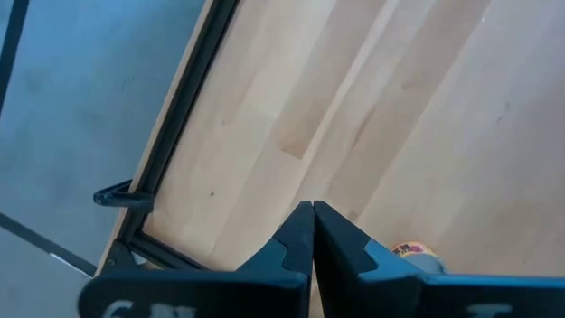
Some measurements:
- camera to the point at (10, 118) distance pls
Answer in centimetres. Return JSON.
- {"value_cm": 138.4}
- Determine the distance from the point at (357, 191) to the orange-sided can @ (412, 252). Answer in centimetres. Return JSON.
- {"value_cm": 9.1}
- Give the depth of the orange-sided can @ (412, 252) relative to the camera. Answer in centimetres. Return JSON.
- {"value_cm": 32.4}
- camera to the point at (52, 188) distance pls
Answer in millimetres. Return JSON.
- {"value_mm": 1401}
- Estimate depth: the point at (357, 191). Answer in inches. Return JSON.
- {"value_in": 13.7}
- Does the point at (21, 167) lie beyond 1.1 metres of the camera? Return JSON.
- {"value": true}
